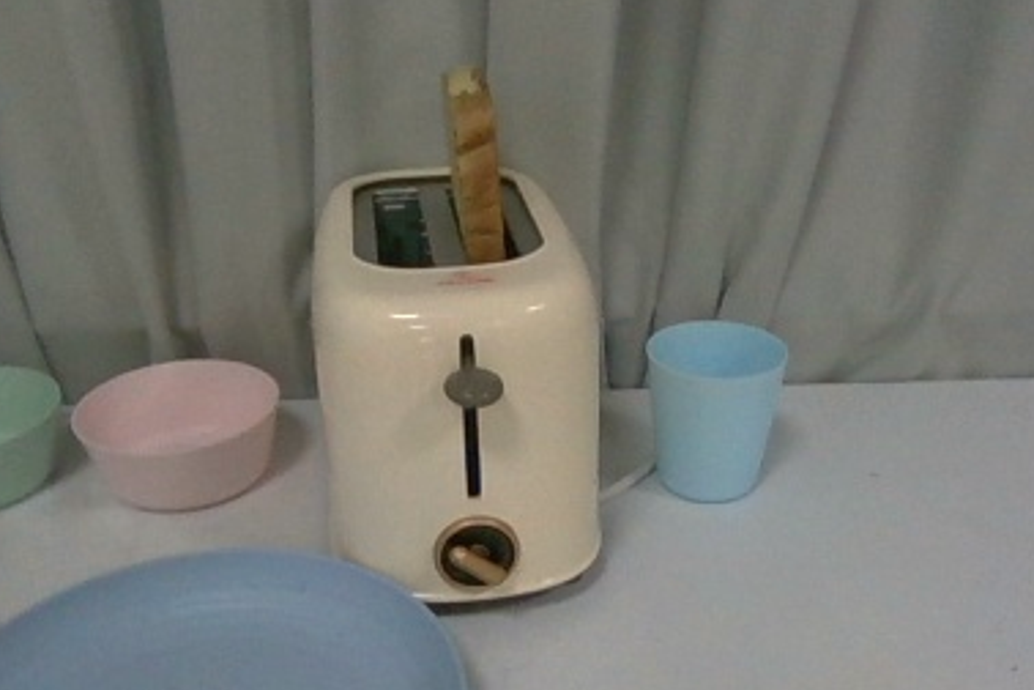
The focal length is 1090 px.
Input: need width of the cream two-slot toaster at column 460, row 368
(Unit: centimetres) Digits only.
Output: 12.7
